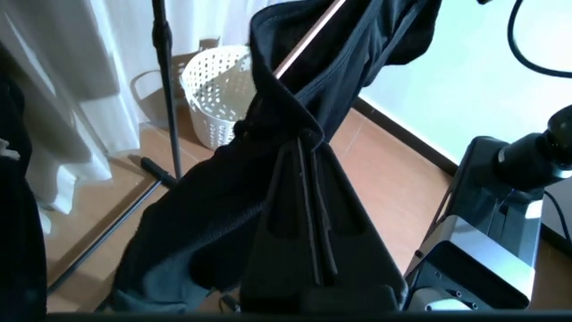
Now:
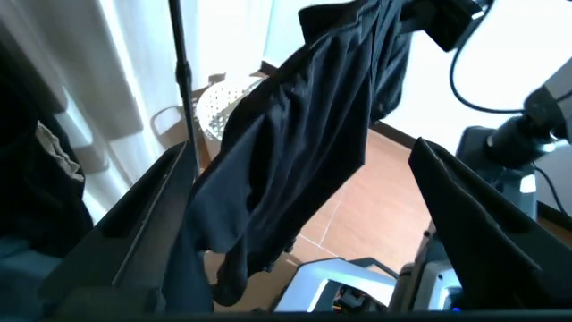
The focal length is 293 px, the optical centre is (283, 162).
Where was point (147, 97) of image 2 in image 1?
[126, 56]
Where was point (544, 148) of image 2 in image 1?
[563, 174]
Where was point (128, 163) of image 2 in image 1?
[101, 127]
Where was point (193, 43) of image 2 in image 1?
out of view
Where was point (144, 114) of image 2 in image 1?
[122, 74]
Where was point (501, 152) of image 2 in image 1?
[512, 170]
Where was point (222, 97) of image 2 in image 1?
[212, 66]
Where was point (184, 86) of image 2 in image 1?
[163, 50]
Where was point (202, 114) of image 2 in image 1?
[188, 81]
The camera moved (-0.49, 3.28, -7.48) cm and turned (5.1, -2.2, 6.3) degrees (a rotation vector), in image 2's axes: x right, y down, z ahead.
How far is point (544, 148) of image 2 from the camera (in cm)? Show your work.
Same point in image 1: (563, 174)
Lens distortion: small
Without the rotation = (563, 174) rotated by (-5.1, 2.2, -6.3) degrees = (587, 168)
Parallax in x = 587 - 544 = 43 px
Pixels from centre = 587 - 283 = 304 px
Depth = (focal length × move right - pixels from centre × move ahead) / parallax = (293 × (-0.49) - 304 × (-7.48)) / 43 = (-143.57 - (-2273.92)) / 43 = 2130.35 / 43 = 49.5 cm
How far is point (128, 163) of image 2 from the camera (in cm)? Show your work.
Same point in image 1: (101, 127)
Lens distortion: small
Without the rotation = (101, 127) rotated by (-5.1, 2.2, -6.3) degrees = (116, 173)
Parallax in x = 116 - 128 = -12 px
Pixels from centre = 116 - 283 = -167 px
Depth = (focal length × move right - pixels from centre × move ahead) / parallax = (293 × (-0.49) - (-167) × (-7.48)) / (-12) = (-143.57 - 1249.16) / (-12) = -1392.73 / (-12) = 116.1 cm
